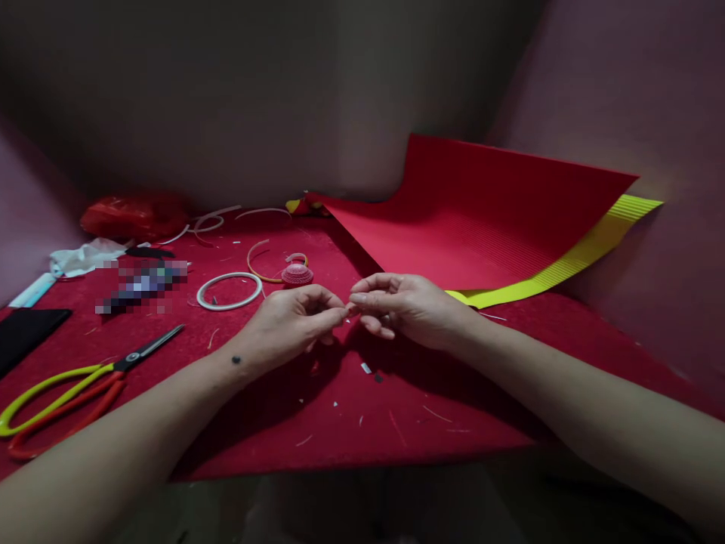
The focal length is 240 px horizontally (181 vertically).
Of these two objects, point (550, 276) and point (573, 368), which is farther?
point (550, 276)

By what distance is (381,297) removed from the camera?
0.222 m

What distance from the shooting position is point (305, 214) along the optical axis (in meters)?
0.506

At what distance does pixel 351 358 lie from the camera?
0.250 metres

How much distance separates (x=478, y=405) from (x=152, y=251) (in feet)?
1.759

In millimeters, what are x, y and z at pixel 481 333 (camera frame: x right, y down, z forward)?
(89, 62, 198)

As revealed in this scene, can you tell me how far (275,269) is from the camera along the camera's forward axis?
0.362m

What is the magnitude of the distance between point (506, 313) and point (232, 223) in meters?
0.511

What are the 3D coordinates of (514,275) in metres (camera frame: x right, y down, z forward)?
(0.206, 0.007, 0.365)

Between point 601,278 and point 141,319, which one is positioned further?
point 601,278

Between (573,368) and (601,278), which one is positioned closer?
(573,368)

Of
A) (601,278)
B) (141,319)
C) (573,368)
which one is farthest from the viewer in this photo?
(601,278)

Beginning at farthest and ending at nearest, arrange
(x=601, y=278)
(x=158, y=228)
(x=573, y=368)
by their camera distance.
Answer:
(x=158, y=228) > (x=601, y=278) > (x=573, y=368)

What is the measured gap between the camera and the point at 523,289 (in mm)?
347

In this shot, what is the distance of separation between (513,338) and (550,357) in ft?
0.086

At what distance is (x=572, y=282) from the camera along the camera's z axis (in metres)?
0.344

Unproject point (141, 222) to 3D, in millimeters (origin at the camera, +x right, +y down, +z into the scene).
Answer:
(-392, -116, 372)

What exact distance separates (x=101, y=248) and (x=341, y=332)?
0.463 meters

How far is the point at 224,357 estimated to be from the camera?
160mm

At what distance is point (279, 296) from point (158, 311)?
0.218 meters

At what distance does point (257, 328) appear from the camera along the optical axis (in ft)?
0.562

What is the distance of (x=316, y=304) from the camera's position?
23.5 cm

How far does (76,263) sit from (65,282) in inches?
1.69
